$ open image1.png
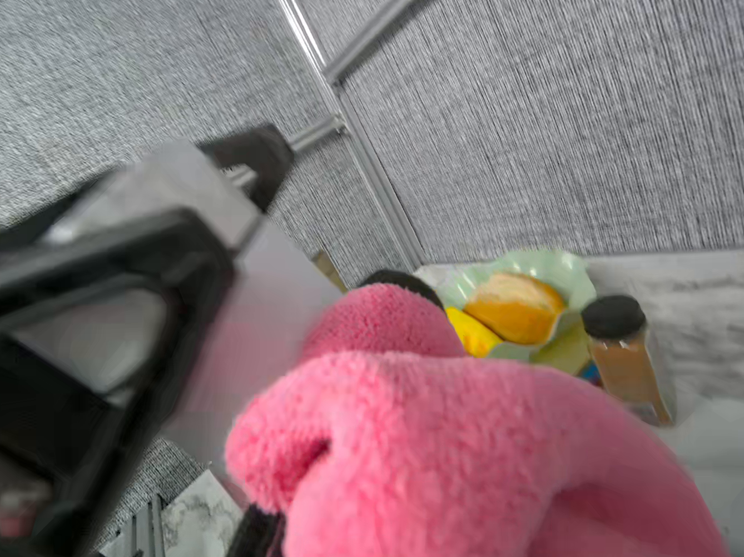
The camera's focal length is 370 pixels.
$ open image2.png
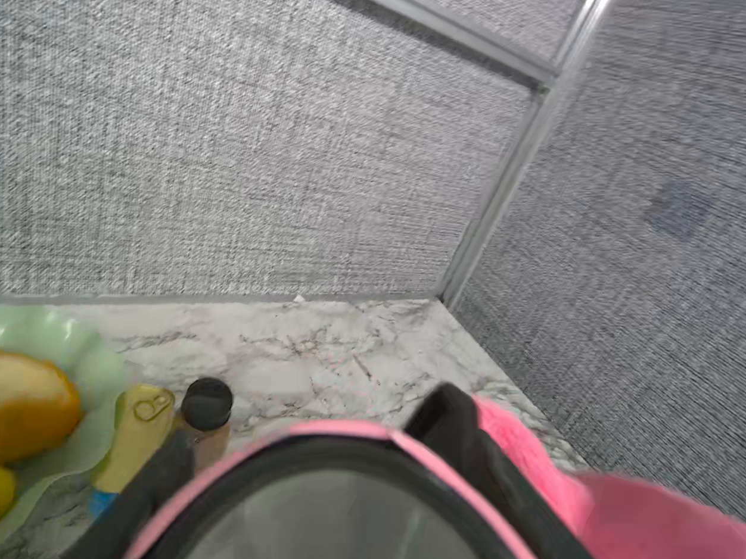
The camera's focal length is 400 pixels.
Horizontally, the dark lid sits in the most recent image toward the left.
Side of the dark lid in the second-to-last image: right.
